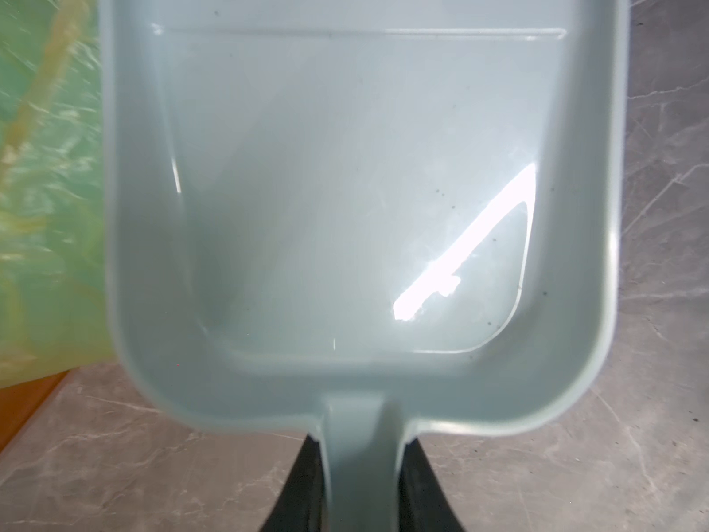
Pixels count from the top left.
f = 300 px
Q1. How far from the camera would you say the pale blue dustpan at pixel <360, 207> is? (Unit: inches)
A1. It's about 3.4 inches away.

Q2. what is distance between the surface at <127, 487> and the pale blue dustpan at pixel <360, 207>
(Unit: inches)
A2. Just about 18.9 inches.

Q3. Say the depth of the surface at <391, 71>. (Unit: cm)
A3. Somewhere near 8.0 centimetres.

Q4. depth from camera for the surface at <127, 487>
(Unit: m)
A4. I'd say 0.373 metres.

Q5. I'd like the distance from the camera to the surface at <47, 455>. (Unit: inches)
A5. About 16.9 inches.

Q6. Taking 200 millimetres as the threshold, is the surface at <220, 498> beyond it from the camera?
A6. Yes

